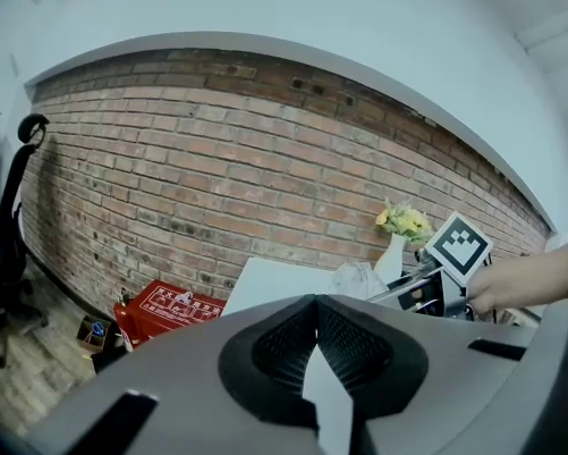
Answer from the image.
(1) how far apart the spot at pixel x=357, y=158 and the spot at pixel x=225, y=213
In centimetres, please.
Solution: 49.8 centimeters.
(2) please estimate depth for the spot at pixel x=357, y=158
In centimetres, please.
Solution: 52.7 centimeters.
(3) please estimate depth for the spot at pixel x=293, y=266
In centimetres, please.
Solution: 61.0 centimeters.
